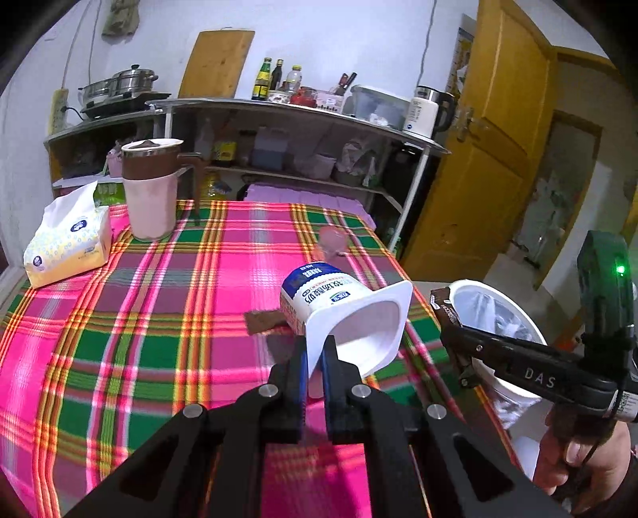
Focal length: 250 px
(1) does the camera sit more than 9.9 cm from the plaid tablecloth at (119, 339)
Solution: Yes.
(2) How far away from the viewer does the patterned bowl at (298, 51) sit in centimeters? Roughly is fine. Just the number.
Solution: Patterned bowl not found.
